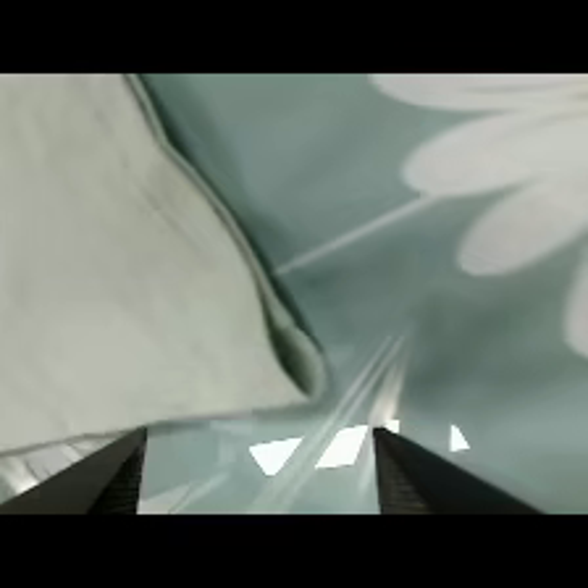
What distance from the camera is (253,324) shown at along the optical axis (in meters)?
0.19

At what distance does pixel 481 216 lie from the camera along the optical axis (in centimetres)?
13.3

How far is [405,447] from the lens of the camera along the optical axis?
174 millimetres

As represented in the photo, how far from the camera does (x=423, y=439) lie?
18.1 centimetres

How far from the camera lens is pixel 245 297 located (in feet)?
0.61

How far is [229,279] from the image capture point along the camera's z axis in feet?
0.61

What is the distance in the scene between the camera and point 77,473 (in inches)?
6.04

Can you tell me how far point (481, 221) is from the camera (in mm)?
134
